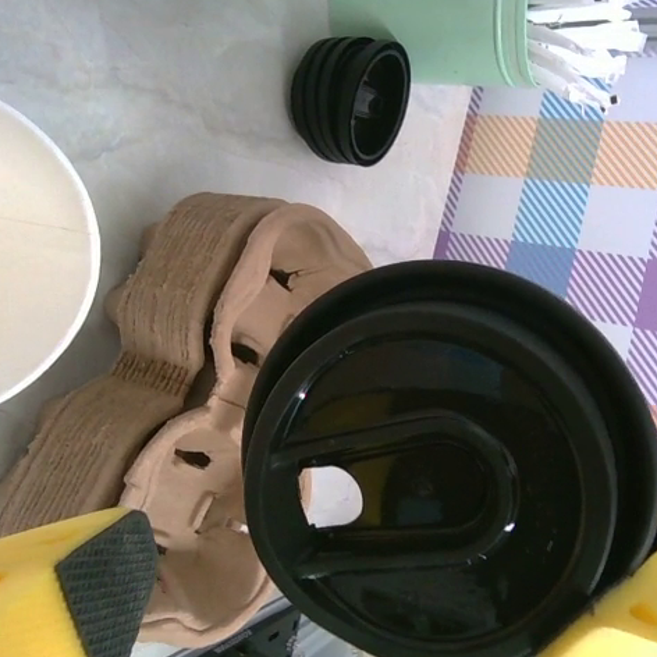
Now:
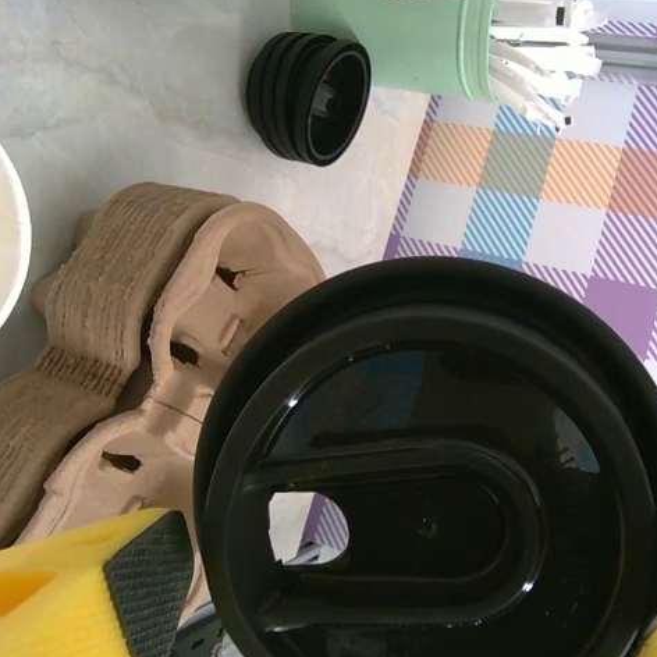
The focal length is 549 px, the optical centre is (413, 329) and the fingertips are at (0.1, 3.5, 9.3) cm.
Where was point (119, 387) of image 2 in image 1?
[186, 387]
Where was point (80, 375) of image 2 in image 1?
[151, 377]
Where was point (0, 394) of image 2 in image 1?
[83, 397]
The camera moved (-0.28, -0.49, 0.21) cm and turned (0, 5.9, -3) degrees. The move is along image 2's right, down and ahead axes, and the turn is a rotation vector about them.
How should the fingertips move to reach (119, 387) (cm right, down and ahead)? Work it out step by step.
In image 1: (186, 387)
Lens distortion: small, but the point shifts too little to triangulate reliably
Depth ~ 23.4 cm
Right of the camera ~ -12.7 cm
Down from the camera ~ 2.5 cm
Offset = (right, down, depth) - fingertips = (-12.7, 2.5, 23.4) - (0.1, 3.5, 9.3) = (-12.8, -1.0, 14.1) cm
Between the fingers? no
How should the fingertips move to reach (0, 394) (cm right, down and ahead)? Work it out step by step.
In image 1: (83, 397)
Lens distortion: small
With the camera's turn undone = (83, 397) rotated by (0, -5.9, 3) degrees = (-3, 382)
Disparity in y = 382 - 394 = -12 px
Pixels from centre = 382 - 329 = 53 px
Depth = (focal length * move down - pixels from centre * move ahead) / disparity = (549 * (-0.49) - 53 * 0.21) / (-12) = (-269.01 - 11.13) / (-12) = -280.14 / (-12) = 23.3 cm
Right of the camera ~ -17.8 cm
Down from the camera ~ 2.8 cm
Offset = (right, down, depth) - fingertips = (-17.8, 2.8, 23.3) - (0.1, 3.5, 9.3) = (-17.9, -0.7, 14.0) cm
Between the fingers? no
